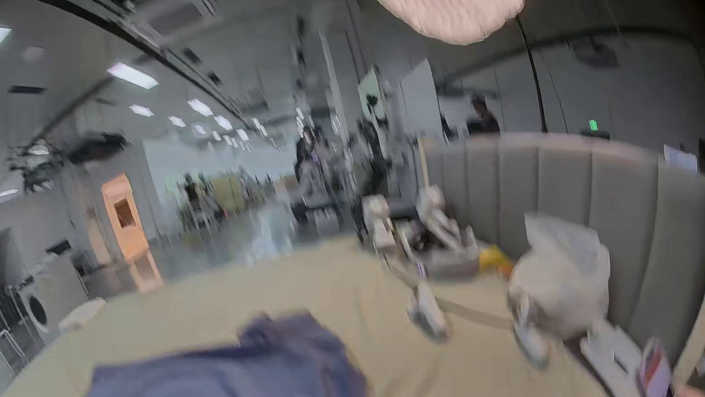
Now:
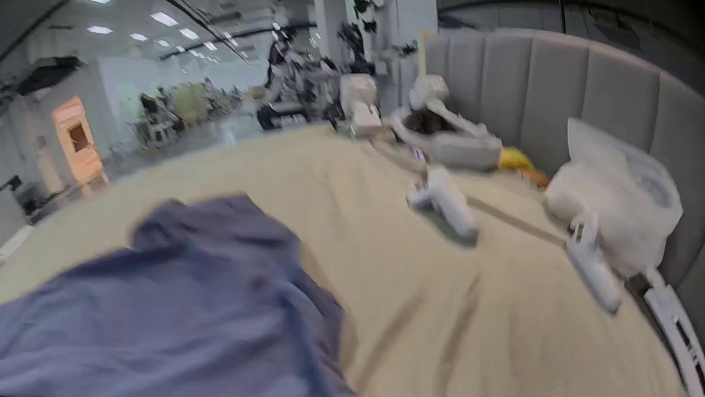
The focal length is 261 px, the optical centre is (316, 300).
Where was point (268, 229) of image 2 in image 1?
[325, 334]
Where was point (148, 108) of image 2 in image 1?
[191, 195]
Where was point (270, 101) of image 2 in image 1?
[303, 194]
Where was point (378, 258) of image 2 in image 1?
[386, 351]
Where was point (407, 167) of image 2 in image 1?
[408, 284]
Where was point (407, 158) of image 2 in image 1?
[411, 274]
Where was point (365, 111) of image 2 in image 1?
[382, 229]
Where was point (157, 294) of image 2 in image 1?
[262, 371]
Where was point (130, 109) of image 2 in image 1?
[174, 195]
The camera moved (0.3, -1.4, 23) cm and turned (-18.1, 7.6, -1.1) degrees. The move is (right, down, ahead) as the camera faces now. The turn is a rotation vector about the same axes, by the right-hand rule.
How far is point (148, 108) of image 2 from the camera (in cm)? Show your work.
Same point in image 1: (191, 195)
Lens distortion: too large to triangulate
Depth ≈ 414.1 cm
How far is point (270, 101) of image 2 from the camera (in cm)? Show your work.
Same point in image 1: (303, 194)
Lens distortion: too large to triangulate
Depth ≈ 293.8 cm
